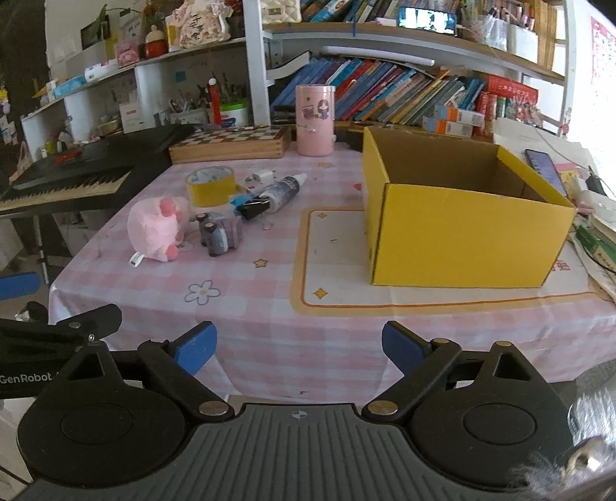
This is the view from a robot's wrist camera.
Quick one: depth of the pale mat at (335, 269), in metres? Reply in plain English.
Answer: From where the picture was taken, the pale mat at (335, 269) is about 0.327 metres away.
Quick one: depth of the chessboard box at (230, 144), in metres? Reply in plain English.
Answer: From where the picture was taken, the chessboard box at (230, 144) is about 0.619 metres away.
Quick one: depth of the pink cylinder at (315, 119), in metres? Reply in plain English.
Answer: From where the picture was taken, the pink cylinder at (315, 119) is about 0.575 metres away.
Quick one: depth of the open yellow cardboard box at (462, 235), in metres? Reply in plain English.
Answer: From where the picture was taken, the open yellow cardboard box at (462, 235) is about 0.246 metres away.
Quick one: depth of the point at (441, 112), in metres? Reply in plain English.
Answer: From where the picture was taken, the point at (441, 112) is about 0.664 metres away.
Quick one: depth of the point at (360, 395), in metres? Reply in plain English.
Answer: From where the picture was taken, the point at (360, 395) is about 0.340 metres away.
